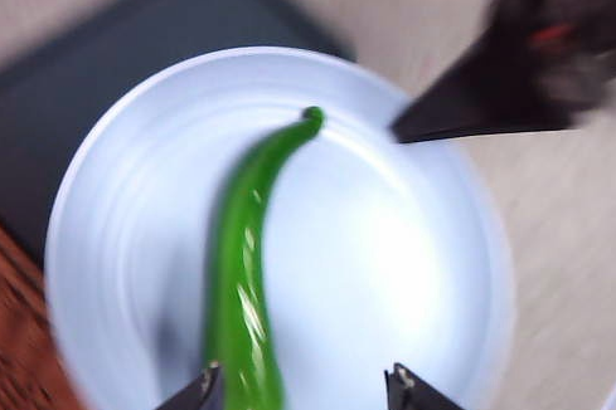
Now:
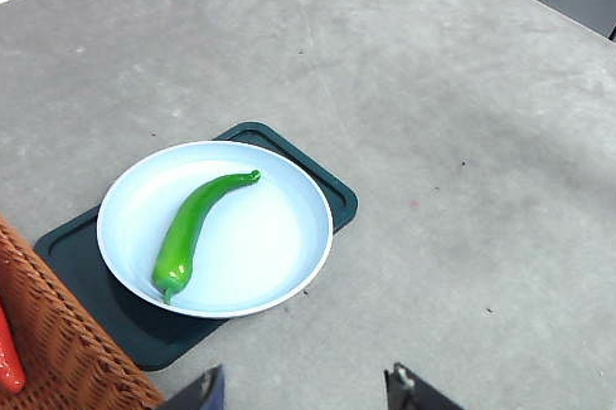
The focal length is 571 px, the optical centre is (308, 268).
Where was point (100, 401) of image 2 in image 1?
[17, 336]
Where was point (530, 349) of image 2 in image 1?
[560, 261]
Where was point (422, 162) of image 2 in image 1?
[437, 17]
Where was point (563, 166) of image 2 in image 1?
hidden
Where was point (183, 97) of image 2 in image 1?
out of view
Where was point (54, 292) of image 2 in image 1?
out of view
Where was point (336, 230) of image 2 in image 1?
hidden
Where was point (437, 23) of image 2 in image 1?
out of view
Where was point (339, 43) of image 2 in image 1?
out of view
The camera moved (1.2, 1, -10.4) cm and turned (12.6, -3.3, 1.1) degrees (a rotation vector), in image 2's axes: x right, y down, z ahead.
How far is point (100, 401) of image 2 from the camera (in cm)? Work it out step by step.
In image 1: (17, 336)
Lens distortion: small
Without the rotation = (17, 336) rotated by (-12.6, 3.3, -1.1) degrees = (46, 471)
Parallax in y = 471 - 401 = 70 px
Pixels from centre = 471 - 268 = 203 px
Depth = (focal length * move down - pixels from centre * move ahead) / parallax = (571 * 1 - 203 * (-10.4)) / 70 = (571 - (-2111.2)) / 70 = 2682.2 / 70 = 38.3 cm
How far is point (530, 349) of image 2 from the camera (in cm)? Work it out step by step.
In image 1: (560, 261)
Lens distortion: small
Without the rotation = (560, 261) rotated by (-12.6, 3.3, -1.1) degrees = (607, 384)
Parallax in x = 607 - 530 = 77 px
Pixels from centre = 607 - 308 = 299 px
Depth = (focal length * move right - pixels from centre * move ahead) / parallax = (571 * 1.2 - 299 * (-10.4)) / 77 = (685.2 - (-3109.6)) / 77 = 3794.8 / 77 = 49.3 cm
